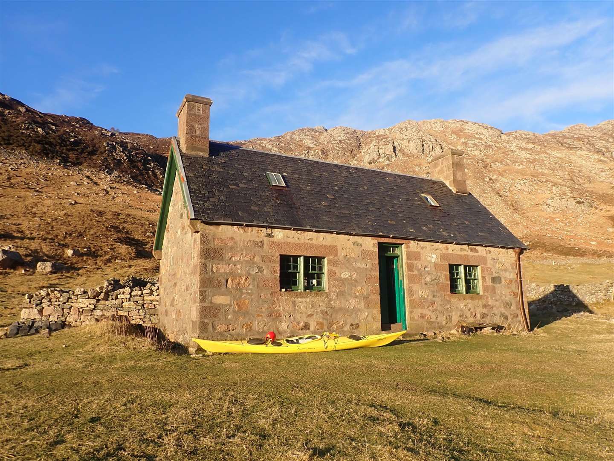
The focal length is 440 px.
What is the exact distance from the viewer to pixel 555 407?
630 cm

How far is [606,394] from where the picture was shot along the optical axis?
7125 millimetres

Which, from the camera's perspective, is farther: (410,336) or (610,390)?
(410,336)

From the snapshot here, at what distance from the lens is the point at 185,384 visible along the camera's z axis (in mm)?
7270

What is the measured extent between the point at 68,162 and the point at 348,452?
48622 millimetres

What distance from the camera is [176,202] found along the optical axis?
15.0 meters

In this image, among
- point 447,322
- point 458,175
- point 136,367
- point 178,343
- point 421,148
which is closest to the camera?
point 136,367

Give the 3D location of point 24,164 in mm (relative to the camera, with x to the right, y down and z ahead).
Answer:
(-25902, -6050, 40062)

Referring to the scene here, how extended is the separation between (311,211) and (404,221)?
382cm

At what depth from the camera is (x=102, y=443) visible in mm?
4613

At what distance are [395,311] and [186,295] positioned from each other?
22.6ft

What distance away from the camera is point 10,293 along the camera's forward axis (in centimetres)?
1866

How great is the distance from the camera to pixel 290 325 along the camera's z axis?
1230 centimetres

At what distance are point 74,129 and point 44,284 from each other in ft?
140

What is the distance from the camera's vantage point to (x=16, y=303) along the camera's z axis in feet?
56.6

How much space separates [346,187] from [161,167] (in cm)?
4683

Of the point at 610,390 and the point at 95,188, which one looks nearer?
the point at 610,390

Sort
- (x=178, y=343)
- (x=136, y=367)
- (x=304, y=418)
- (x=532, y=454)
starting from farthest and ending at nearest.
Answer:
(x=178, y=343) → (x=136, y=367) → (x=304, y=418) → (x=532, y=454)

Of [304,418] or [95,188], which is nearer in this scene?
[304,418]

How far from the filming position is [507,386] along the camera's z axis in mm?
7539

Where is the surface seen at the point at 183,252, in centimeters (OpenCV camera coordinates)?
(-381, 69, 1341)

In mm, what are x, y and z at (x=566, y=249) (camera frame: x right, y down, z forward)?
(24629, 1839, 41344)

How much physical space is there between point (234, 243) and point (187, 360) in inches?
135
